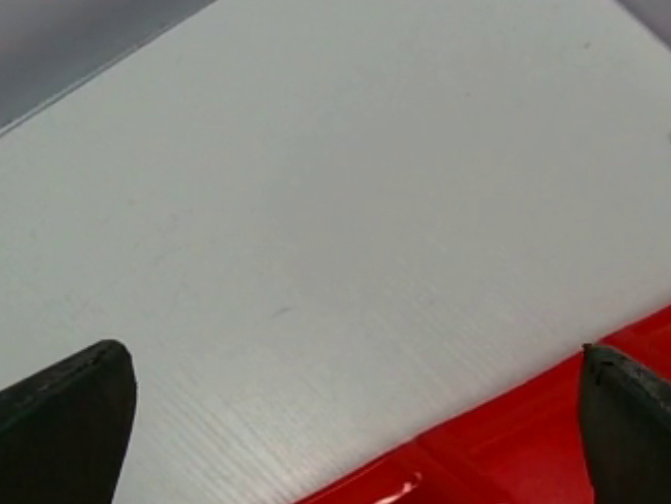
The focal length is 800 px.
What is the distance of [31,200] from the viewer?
0.411 metres

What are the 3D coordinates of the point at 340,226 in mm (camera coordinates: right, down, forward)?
(3, -14, 442)

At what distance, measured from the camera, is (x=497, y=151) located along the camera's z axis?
1.592ft

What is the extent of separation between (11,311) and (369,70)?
0.803 ft

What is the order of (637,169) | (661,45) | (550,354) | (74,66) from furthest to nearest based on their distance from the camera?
(661,45) → (637,169) → (74,66) → (550,354)

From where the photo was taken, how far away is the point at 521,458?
40.2cm

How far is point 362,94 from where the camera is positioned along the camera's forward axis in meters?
0.480

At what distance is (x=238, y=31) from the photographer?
479 mm

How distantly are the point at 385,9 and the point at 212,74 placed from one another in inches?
4.86

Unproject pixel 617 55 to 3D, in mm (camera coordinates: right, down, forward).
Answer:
(193, -134, 538)

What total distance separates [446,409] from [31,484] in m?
0.323

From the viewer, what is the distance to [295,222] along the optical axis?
437 mm

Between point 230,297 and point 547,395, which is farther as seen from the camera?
point 230,297

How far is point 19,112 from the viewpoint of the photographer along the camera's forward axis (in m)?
0.457

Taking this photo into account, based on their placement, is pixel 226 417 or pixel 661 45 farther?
pixel 661 45

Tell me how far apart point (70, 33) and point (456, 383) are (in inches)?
11.37

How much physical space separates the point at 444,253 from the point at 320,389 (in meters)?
0.108

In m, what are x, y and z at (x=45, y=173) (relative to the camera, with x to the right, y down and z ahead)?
(-0.148, -0.040, 0.419)

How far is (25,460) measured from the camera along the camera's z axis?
10.8 centimetres

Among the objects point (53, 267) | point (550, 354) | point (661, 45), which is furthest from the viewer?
point (661, 45)

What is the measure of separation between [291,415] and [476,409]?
9.1 centimetres

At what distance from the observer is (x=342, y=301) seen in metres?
0.425
